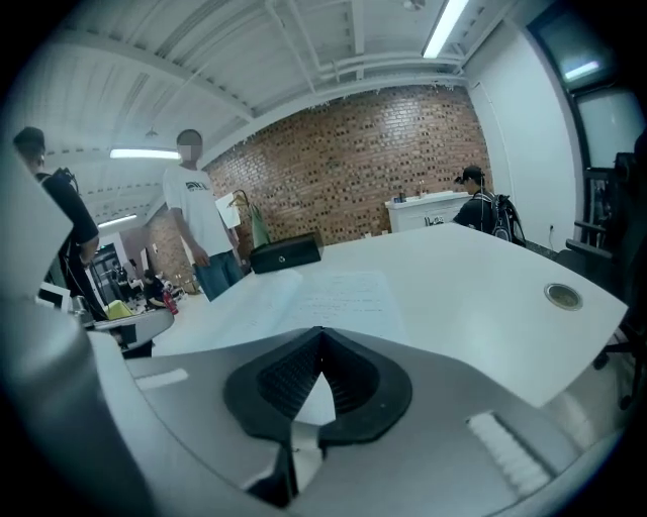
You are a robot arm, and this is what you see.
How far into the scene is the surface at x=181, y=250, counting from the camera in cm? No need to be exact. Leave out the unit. 316
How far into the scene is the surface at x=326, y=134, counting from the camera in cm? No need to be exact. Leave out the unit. 178
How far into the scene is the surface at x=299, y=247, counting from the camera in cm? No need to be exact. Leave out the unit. 46
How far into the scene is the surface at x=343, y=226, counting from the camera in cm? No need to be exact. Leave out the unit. 217
